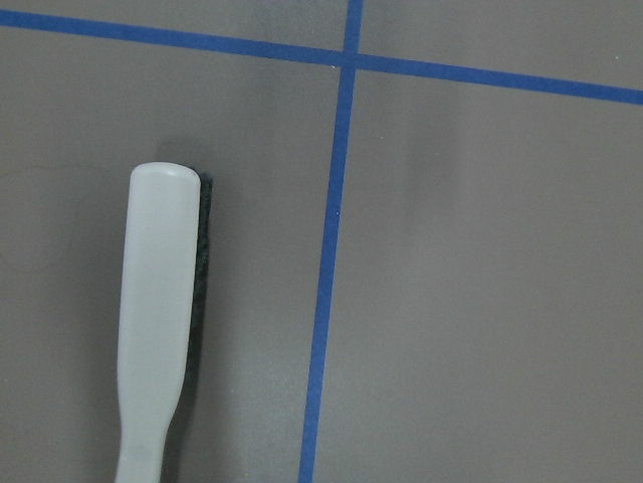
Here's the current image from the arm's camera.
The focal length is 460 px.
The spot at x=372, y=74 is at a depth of 31.4 centimetres.
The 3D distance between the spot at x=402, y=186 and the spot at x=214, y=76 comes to 14.5 centimetres.
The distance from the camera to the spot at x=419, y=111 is 31.7 centimetres.
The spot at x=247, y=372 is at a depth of 31.9 centimetres.
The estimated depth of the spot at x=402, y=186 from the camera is 31.9 centimetres.
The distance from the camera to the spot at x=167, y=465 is 31.8 centimetres.
